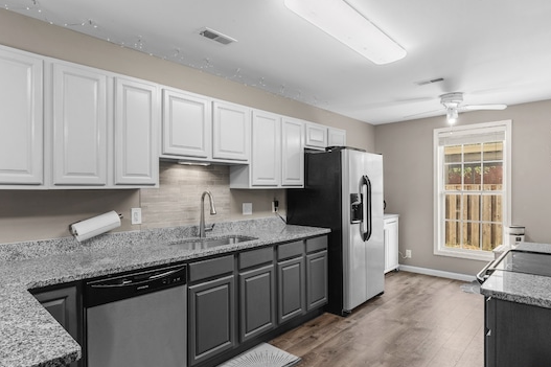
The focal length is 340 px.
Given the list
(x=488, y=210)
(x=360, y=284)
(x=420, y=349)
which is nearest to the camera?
(x=420, y=349)

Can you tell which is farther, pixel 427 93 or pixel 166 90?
pixel 427 93

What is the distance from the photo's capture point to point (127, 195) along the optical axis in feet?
8.68

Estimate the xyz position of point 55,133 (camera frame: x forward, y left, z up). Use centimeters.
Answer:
(202, 133, 30)

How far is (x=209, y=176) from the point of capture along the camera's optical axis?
330cm

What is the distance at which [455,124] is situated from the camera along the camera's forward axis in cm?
513

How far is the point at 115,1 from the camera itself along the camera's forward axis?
6.90 ft

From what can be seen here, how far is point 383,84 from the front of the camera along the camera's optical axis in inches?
148

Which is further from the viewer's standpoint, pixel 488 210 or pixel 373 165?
pixel 488 210

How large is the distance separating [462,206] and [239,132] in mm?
3799

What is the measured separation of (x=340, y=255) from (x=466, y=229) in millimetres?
2621

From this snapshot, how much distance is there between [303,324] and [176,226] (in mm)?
1624

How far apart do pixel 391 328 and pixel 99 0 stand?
357 centimetres

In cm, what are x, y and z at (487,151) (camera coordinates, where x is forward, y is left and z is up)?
(493, -301, 45)

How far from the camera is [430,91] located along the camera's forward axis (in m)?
4.03

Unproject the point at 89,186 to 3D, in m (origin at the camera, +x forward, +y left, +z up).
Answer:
(2.16, 1.21, -0.02)

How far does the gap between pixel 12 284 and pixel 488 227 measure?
5.48 metres

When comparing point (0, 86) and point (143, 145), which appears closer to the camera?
point (0, 86)

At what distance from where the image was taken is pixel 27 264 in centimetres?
196

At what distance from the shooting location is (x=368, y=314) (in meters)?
3.64

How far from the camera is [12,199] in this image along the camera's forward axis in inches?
82.5

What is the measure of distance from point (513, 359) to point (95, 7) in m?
2.92

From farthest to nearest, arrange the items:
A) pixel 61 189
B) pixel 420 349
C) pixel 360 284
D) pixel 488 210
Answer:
1. pixel 488 210
2. pixel 360 284
3. pixel 420 349
4. pixel 61 189
